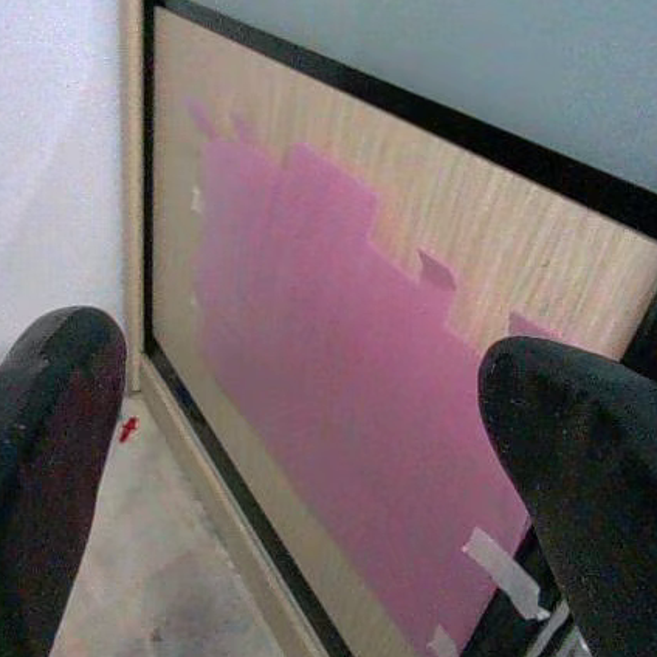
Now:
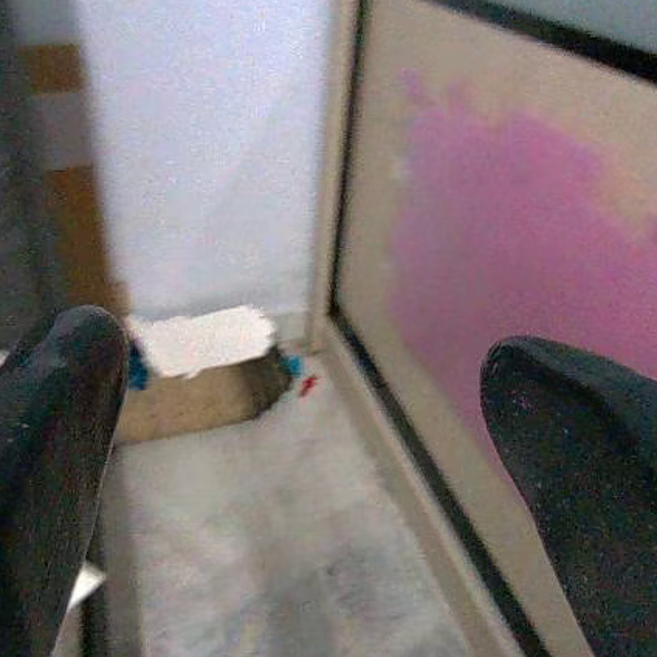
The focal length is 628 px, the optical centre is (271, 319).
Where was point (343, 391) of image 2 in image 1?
[163, 432]
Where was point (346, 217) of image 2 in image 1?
[153, 249]
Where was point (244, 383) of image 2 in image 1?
hidden
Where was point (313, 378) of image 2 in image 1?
[132, 422]
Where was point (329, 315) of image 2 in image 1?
[144, 352]
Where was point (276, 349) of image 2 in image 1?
hidden
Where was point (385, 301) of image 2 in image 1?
[196, 337]
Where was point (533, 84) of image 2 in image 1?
[311, 119]
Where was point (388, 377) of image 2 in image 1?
[206, 415]
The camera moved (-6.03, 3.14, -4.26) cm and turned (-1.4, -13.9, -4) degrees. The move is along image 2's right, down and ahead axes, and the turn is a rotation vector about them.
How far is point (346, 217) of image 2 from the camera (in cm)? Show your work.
In image 1: (153, 249)
Lens distortion: small
Corrected for the turn = (153, 249) rotated by (1.4, 13.9, 4) degrees = (312, 232)
Parallax in x = 312 - 346 = -34 px
Pixels from centre = 312 - 271 = 41 px
Depth = (focal length * move right - pixels from centre * move ahead) / parallax = (628 * (-6.03) - 41 * (-4.26)) / (-34) = (-3786.84 - (-174.66)) / (-34) = -3612.18 / (-34) = 106.2 cm
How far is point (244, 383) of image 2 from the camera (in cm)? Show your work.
In image 1: hidden, so can't triangulate
Depth: about 105.2 cm
